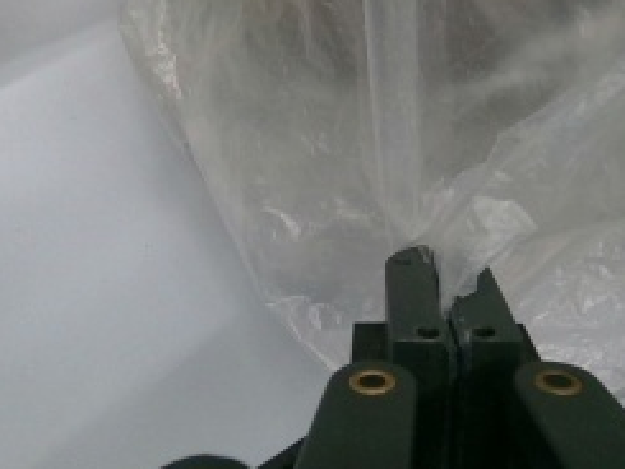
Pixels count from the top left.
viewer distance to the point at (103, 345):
12 centimeters
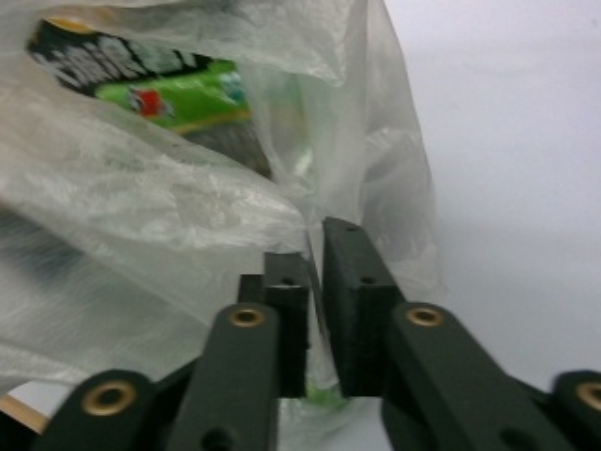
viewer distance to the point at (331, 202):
14 centimeters
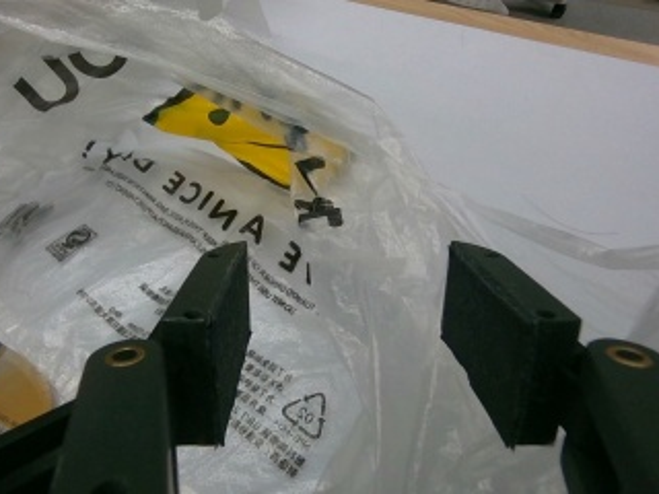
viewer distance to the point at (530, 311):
8 centimeters
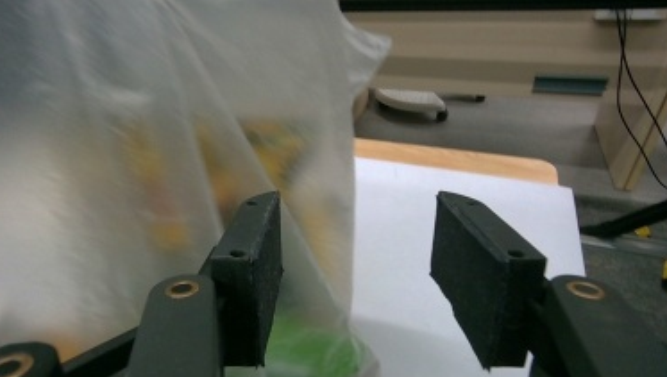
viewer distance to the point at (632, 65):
122 centimeters
